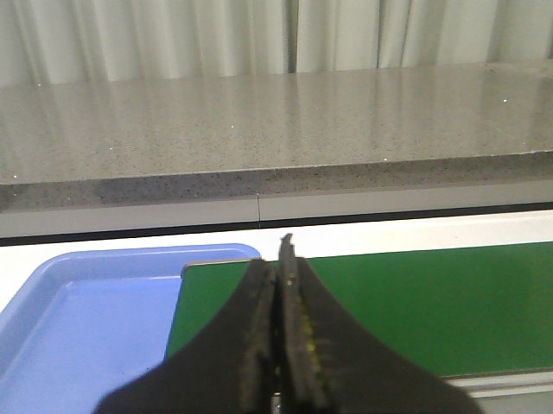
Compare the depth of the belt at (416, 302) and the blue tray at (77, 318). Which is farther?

the blue tray

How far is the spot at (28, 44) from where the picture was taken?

102.1 centimetres

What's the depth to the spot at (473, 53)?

111.6 centimetres

